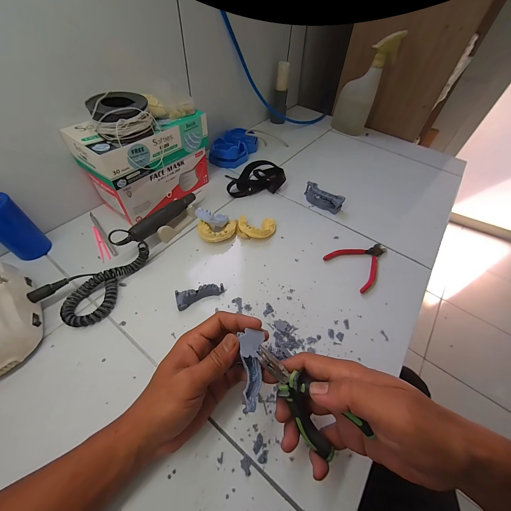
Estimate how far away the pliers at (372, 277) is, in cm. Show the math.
Opposite edges: (330, 252), (370, 288)
Actual size across the view ~ 9.8 cm
Size in pixels = sqrt((370 - 330)**2 + (288 - 252)**2) = 54 px
Focal length ~ 230 px
Depth = focal length * actual size / size in pixels = 230 * 9.8 / 54 = 41.7 cm
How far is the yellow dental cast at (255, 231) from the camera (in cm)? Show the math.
Opposite edges: (236, 226), (275, 230)
Actual size across the view ~ 7.5 cm
Size in pixels = sqrt((275 - 236)**2 + (230 - 226)**2) = 39 px
Depth = focal length * actual size / size in pixels = 230 * 7.5 / 39 = 44.2 cm
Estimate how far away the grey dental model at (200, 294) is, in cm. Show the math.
Opposite edges: (176, 301), (224, 291)
Actual size across the view ~ 7.5 cm
Size in pixels = sqrt((224 - 176)**2 + (301 - 291)**2) = 49 px
Depth = focal length * actual size / size in pixels = 230 * 7.5 / 49 = 35.2 cm
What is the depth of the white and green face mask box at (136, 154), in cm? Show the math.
Opposite edges: (71, 153), (208, 138)
Actual size across the view ~ 24.7 cm
Size in pixels = sqrt((208 - 71)**2 + (153 - 138)**2) = 138 px
Depth = focal length * actual size / size in pixels = 230 * 24.7 / 138 = 41.2 cm
